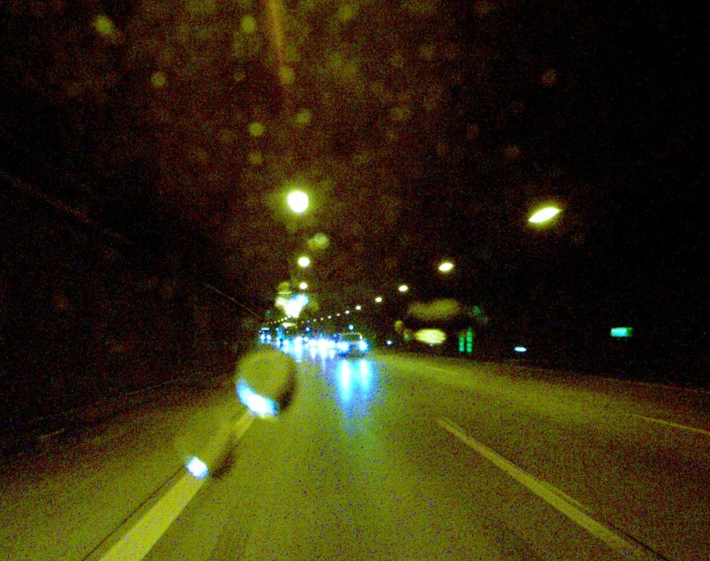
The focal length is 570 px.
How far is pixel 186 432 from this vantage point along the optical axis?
33.8 ft

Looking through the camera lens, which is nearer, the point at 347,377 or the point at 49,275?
the point at 49,275

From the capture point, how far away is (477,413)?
11994 mm

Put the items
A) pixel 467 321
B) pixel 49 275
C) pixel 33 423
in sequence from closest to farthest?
pixel 33 423 < pixel 49 275 < pixel 467 321

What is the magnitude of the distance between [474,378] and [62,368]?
14793mm

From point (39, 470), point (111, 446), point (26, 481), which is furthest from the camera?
point (111, 446)

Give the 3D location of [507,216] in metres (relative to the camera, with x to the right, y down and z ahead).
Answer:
(4.16, -1.74, 16.21)

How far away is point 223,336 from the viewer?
31.9 metres

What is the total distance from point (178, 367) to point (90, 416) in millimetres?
9003

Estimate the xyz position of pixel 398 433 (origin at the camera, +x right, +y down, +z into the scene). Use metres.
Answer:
(0.75, 2.62, 9.61)

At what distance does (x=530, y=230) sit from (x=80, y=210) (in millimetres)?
12763

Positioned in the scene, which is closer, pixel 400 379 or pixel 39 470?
pixel 39 470

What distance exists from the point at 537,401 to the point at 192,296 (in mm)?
14902

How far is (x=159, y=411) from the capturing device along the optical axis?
533 inches

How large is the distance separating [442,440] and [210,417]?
568 cm

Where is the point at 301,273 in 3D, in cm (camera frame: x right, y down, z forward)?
(-291, -35, 3086)

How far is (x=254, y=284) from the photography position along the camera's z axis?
37.4 m

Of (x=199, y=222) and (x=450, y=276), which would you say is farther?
(x=450, y=276)

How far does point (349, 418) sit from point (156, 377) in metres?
8.74

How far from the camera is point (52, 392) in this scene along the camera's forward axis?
418 inches

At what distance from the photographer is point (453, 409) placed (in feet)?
42.1

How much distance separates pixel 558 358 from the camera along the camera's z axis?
25.9 m

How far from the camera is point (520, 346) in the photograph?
30432 mm
